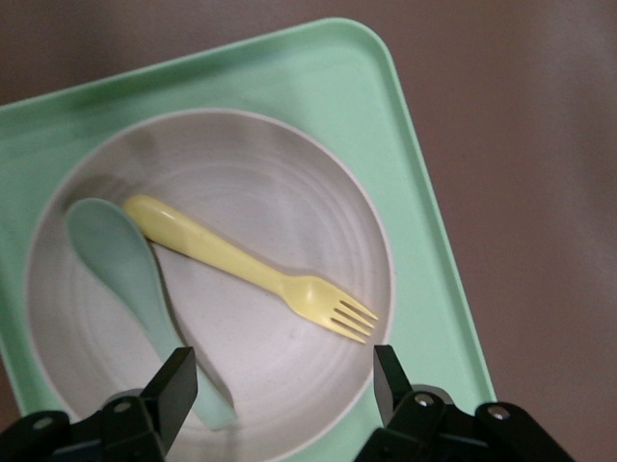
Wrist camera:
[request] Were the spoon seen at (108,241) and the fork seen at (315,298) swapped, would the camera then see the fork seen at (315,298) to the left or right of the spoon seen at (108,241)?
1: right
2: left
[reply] 2: left
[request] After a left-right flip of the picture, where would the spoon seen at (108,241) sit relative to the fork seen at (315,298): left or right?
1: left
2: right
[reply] 2: right
